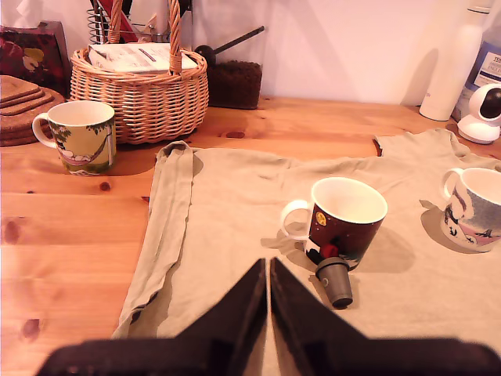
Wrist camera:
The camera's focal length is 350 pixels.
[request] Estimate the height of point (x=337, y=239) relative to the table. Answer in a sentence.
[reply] Its height is 5.0 cm.
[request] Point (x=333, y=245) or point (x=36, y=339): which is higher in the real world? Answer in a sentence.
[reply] It's point (x=333, y=245).
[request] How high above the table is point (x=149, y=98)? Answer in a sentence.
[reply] Its height is 8.8 cm.
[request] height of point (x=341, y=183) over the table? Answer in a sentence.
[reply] It's 7.4 cm up.
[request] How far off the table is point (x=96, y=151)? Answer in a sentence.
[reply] Its height is 3.6 cm.
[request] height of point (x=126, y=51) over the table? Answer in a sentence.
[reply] It's 12.7 cm up.
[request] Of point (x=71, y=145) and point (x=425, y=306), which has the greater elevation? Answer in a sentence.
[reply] Point (x=71, y=145) is higher.
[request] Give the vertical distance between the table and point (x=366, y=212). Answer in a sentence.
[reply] Its height is 5.4 cm.
